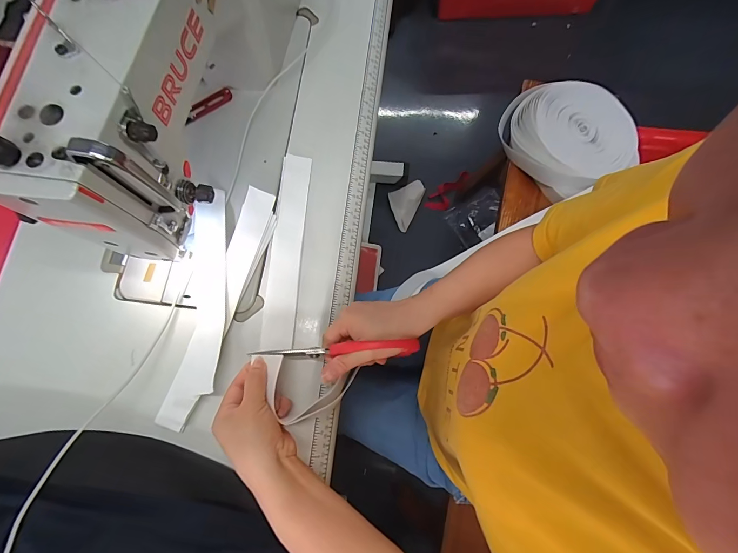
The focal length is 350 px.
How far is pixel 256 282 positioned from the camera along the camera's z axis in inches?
17.39

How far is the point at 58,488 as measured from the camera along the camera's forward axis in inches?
13.36

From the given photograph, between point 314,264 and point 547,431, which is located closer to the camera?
point 547,431

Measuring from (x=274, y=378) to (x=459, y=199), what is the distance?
3.342 feet

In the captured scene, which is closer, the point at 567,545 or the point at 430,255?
the point at 567,545

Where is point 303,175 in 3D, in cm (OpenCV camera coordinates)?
(-8.8, -13.6, 46.7)

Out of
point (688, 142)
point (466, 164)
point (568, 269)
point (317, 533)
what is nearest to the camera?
point (568, 269)

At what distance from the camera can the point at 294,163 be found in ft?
1.550

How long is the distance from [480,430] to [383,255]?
0.915 m

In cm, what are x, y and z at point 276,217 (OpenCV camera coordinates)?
(-12.2, -7.7, 45.8)

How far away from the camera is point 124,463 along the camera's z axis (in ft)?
1.190

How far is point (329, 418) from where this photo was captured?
41.6 cm

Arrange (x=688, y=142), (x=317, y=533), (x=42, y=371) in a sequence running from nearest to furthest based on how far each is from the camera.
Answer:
(x=317, y=533) → (x=42, y=371) → (x=688, y=142)

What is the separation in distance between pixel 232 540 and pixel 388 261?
3.010 feet

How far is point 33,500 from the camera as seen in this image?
336 millimetres

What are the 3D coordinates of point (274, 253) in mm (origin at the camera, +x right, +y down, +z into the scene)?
(-122, -30, 448)

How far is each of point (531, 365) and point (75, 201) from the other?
35.7 cm

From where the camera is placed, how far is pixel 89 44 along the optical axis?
25.6 cm

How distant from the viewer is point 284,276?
445mm

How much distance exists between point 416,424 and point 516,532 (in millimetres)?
301

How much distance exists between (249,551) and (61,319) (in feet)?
1.190

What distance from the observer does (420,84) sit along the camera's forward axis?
4.565ft
